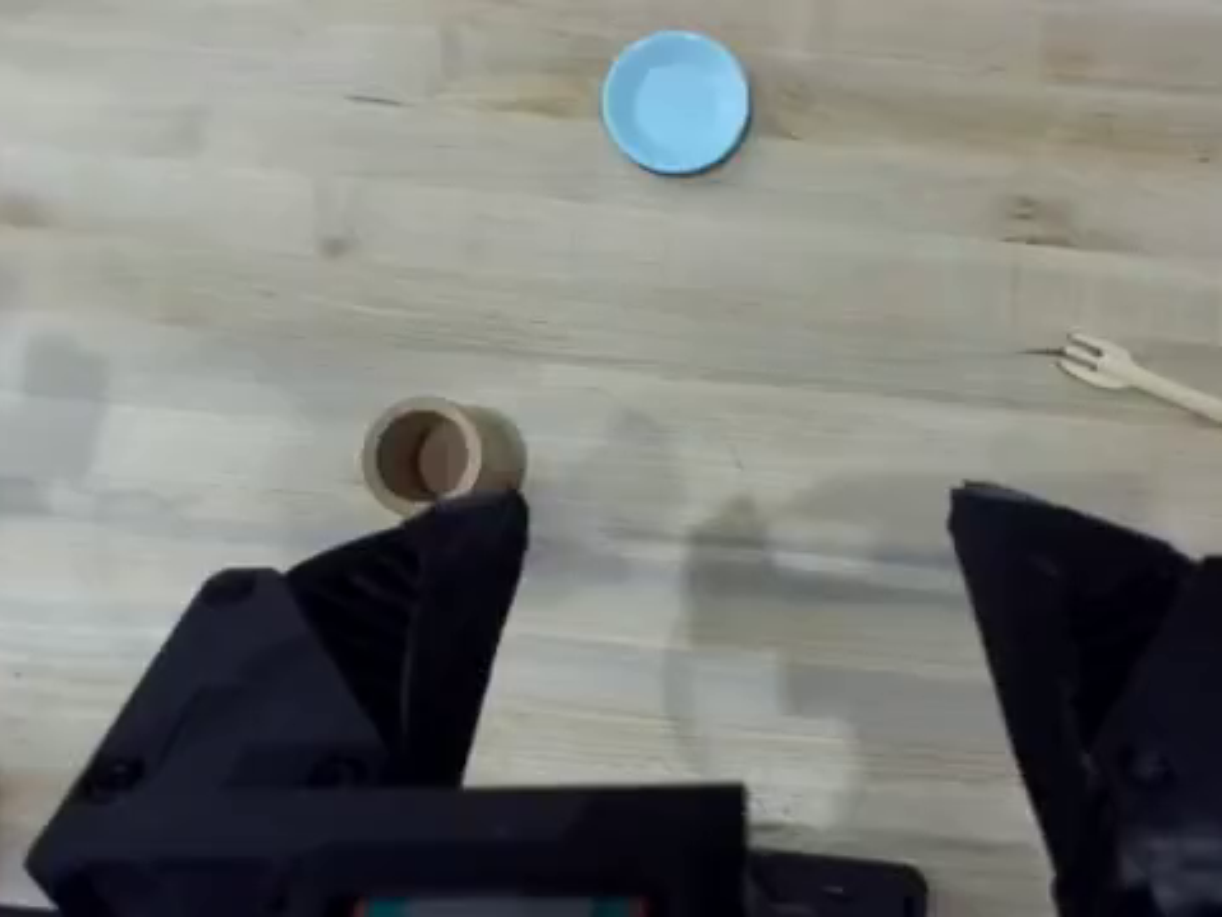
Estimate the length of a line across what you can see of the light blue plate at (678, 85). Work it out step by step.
Real size: about 8.0 cm
Edges: (602, 103), (749, 103)
Size in the image = 749 - 602 = 147 px
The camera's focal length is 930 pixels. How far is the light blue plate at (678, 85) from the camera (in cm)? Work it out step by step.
Distance from the camera = focal length * real size / size in the image = 930 * 8.0 / 147 = 50.6 cm
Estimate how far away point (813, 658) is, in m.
0.49
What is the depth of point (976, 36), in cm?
51.6
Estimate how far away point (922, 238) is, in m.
0.51
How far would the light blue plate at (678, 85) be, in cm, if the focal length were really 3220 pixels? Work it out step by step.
Distance from the camera = focal length * real size / size in the image = 3220 * 8.0 / 147 = 175.2 cm
